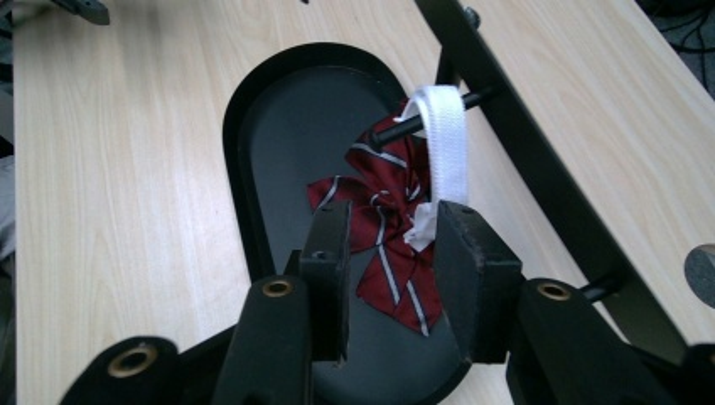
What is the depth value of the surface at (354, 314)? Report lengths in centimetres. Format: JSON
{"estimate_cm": 27.0}
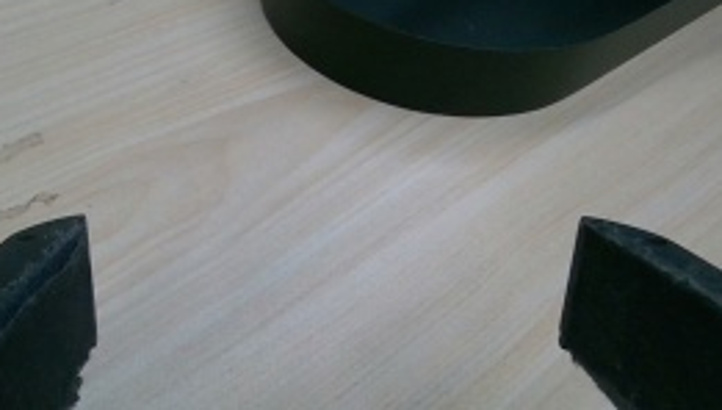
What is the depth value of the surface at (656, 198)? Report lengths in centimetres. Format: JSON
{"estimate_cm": 22.3}
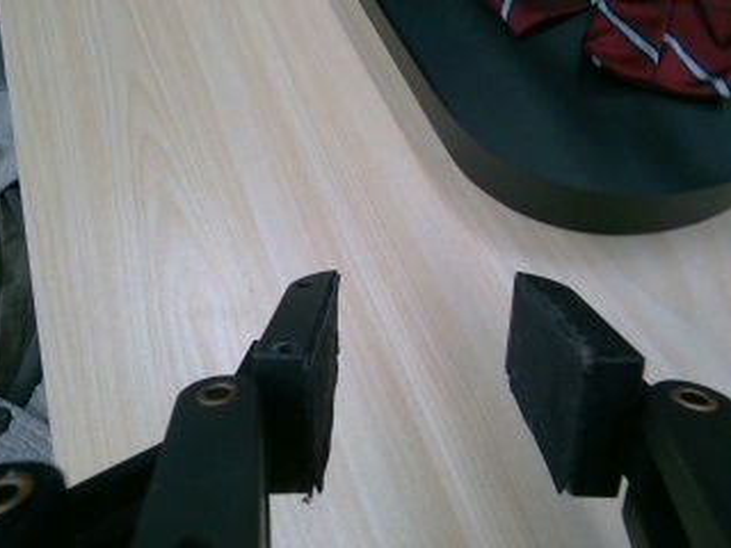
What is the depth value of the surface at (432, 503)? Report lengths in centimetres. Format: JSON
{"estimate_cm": 16.6}
